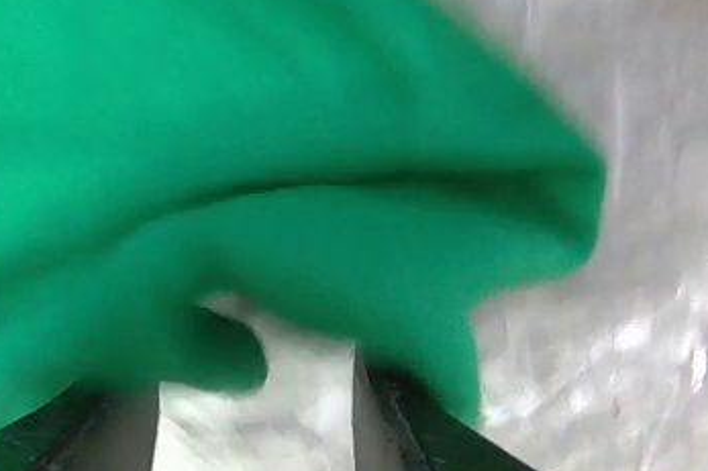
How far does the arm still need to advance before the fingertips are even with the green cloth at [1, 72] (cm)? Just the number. 4.5
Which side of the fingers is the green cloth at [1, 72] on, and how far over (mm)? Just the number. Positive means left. 49
